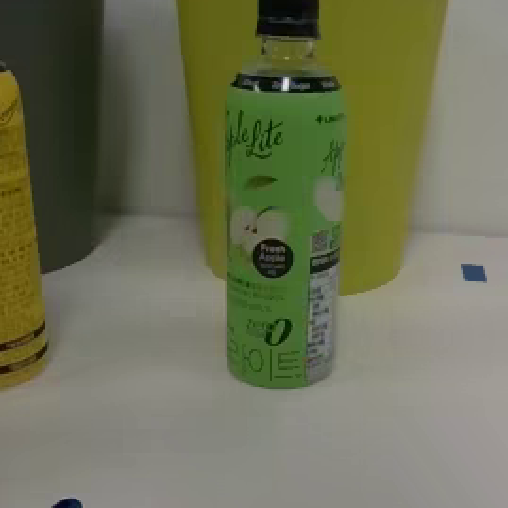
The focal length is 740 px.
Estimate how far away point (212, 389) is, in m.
0.412
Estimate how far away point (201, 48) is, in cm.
48.9
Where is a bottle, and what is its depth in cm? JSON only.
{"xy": [286, 135], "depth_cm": 35.6}
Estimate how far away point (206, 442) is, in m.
0.366
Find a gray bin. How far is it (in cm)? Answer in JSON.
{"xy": [50, 17], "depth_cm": 48.8}
